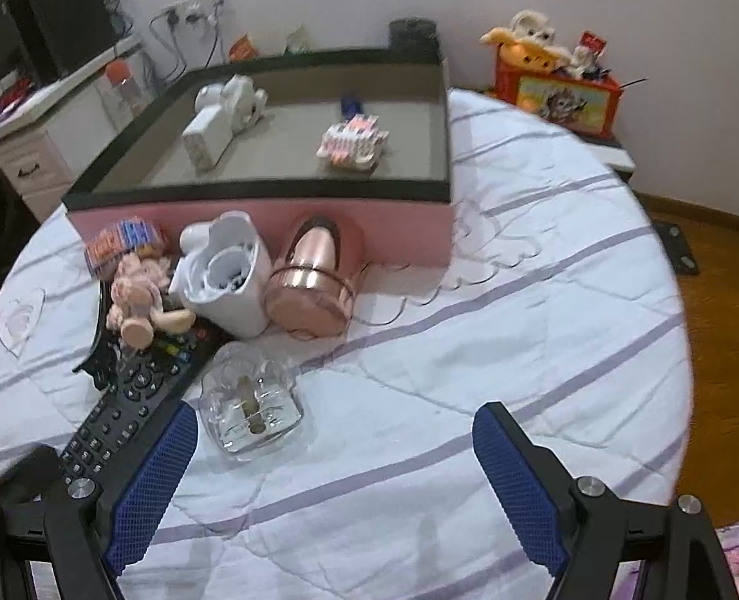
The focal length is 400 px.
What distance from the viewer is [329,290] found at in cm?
18.6

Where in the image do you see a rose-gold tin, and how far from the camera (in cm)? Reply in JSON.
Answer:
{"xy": [311, 279], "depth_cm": 18.7}

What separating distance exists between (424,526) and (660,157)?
154.6 centimetres

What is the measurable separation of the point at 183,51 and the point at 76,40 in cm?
37.9

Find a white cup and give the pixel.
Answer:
(230, 283)

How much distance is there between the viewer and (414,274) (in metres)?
0.230

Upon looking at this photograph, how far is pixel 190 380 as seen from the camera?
19.2cm

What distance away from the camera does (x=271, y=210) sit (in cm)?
21.5

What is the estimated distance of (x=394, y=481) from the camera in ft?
0.517

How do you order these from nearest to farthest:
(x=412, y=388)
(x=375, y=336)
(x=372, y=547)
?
(x=372, y=547) → (x=412, y=388) → (x=375, y=336)

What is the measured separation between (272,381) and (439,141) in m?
0.230

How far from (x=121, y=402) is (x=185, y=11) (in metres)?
1.281

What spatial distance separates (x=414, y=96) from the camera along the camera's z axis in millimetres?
356

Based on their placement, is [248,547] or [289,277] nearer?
[248,547]

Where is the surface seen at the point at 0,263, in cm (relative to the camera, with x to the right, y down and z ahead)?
(-160.7, -16.7, 117.6)

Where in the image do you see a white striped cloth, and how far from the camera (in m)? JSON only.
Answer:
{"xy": [468, 376], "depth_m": 0.187}

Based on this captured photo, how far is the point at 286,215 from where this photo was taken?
0.217 metres

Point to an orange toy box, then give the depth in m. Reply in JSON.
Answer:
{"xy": [556, 96], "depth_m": 0.829}

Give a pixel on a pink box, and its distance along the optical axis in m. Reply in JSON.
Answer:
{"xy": [408, 225], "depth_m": 0.211}

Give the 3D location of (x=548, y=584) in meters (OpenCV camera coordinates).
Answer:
(0.078, 0.117, 0.121)

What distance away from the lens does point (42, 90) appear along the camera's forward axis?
74.2 centimetres

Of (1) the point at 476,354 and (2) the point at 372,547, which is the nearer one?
(2) the point at 372,547
